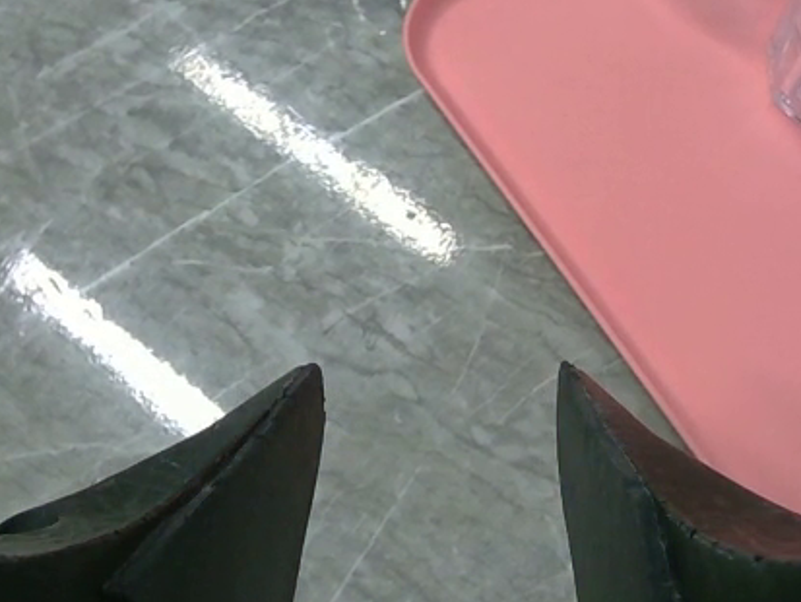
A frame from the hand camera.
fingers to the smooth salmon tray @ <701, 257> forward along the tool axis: 13.7 cm
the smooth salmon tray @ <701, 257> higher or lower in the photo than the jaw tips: higher
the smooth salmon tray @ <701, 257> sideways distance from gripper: 10.5 cm to the right
